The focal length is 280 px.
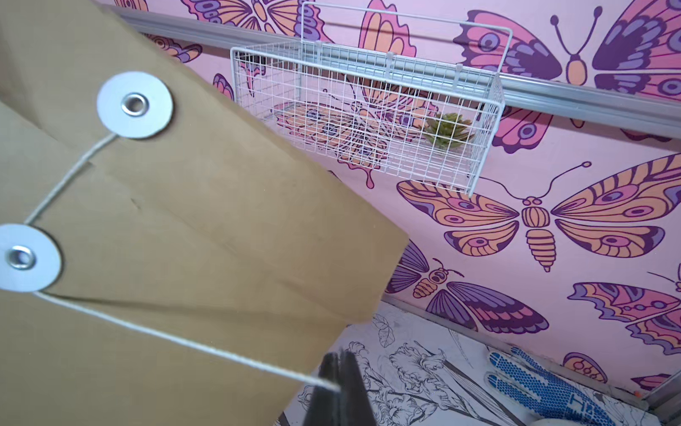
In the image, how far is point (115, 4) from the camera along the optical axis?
52.4 cm

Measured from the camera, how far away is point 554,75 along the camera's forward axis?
34.8 centimetres

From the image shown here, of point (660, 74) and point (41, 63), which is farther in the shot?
point (660, 74)

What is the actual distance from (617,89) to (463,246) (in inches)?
10.70

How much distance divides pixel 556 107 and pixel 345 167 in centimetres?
30.4

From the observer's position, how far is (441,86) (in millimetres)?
361

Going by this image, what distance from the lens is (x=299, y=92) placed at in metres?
0.477

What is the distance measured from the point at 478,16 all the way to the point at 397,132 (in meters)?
0.168

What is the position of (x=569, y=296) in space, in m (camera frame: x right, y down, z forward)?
(0.372, 0.126, 0.467)

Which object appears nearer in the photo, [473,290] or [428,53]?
[428,53]

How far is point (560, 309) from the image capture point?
483mm

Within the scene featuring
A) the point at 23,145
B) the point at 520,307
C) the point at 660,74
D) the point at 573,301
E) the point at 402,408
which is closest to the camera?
the point at 23,145

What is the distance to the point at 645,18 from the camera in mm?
300

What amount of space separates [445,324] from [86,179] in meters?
0.589

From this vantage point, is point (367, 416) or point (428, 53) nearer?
point (367, 416)

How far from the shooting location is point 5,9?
107 mm

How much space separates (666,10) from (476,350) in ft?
1.589

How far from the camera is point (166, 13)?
0.497 m

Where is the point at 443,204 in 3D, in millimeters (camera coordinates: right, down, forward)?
(171, -14, 475)

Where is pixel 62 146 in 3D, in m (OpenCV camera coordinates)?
(-0.110, -0.025, 0.111)

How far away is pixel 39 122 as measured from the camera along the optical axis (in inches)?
4.35

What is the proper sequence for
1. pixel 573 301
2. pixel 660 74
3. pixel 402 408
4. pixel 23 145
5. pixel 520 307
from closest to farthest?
1. pixel 23 145
2. pixel 660 74
3. pixel 402 408
4. pixel 573 301
5. pixel 520 307

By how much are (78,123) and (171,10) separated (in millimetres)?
519
